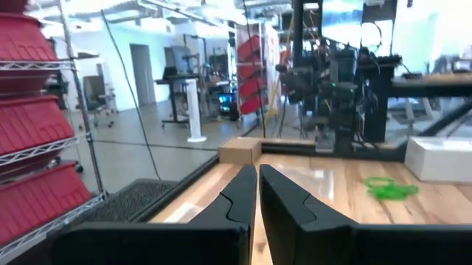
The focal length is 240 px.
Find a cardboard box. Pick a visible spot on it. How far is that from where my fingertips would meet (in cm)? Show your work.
Where the fingertips would meet: pixel (260, 176), depth ≈ 11.0 cm
Cardboard box: pixel (240, 151), depth ≈ 70.6 cm
Forward = object depth - fingertip depth = 70.6 - 11.0 = 59.6 cm
Right of the fingertips ≈ -0.4 cm
Down from the fingertips ≈ 3.0 cm
Total distance = sqrt(forward^2 + right^2 + down^2) = sqrt(59.6^2 + (-0.4)^2 + 3.0^2) = 59.7 cm
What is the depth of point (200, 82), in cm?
427.9
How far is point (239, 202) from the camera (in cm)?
6.8
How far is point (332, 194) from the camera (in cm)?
51.6
